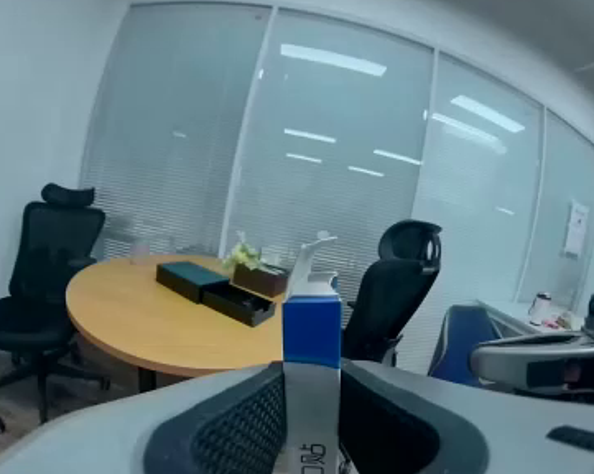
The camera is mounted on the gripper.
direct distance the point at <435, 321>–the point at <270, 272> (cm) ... 126.3
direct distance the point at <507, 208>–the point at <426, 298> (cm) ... 89.2
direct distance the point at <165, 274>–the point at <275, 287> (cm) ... 41.4
